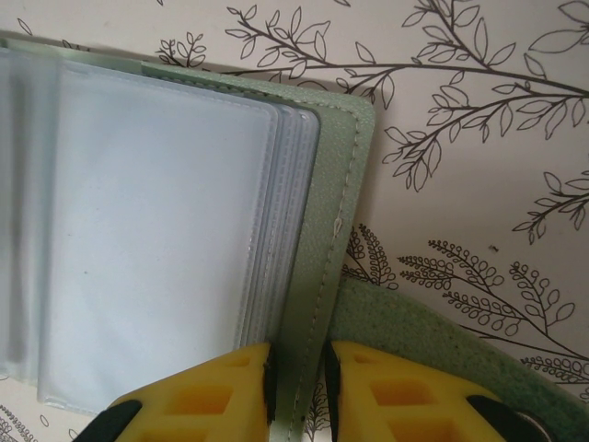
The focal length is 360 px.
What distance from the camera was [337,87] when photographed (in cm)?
8.2

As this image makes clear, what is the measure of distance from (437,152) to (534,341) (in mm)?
48

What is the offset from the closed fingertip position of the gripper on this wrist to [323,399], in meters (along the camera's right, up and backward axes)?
(0.006, -0.012, -0.003)

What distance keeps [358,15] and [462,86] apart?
0.027 m

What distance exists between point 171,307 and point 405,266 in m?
0.061

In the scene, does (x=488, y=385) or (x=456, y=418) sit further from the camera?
(x=488, y=385)

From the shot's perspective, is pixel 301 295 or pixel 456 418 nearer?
pixel 456 418

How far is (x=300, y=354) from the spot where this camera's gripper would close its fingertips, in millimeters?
2

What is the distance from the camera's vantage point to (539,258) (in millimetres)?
78

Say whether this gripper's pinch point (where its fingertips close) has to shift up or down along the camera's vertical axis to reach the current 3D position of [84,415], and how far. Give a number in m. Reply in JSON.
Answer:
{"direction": "down", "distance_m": 0.029}

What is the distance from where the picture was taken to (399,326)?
8.6cm

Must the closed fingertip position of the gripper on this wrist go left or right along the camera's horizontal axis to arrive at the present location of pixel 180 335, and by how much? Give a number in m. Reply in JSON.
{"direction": "left", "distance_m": 0.033}

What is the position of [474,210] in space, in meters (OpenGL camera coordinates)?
(0.039, 0.002, -0.079)

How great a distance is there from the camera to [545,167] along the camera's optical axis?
2.94 inches

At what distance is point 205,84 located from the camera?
0.286 ft

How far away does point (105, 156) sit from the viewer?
0.091 metres

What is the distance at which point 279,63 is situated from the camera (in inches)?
3.30

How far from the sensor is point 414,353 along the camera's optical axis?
0.086 metres

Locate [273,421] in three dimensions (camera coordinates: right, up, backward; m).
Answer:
(-0.006, -0.055, -0.097)

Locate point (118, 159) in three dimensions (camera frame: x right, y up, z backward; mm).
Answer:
(-45, 15, -90)

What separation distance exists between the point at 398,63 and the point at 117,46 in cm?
7.2

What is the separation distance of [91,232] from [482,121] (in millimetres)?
100

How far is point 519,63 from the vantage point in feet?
0.238

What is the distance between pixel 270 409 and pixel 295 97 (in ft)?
0.240
